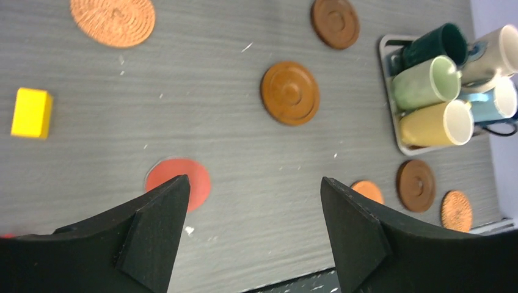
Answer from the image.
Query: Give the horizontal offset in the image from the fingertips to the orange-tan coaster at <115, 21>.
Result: left: 186 mm
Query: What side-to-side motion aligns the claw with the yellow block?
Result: left: 243 mm
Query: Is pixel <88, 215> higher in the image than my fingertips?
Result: no
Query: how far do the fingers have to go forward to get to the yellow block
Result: 135 mm
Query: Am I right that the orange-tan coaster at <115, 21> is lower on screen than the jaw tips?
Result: no
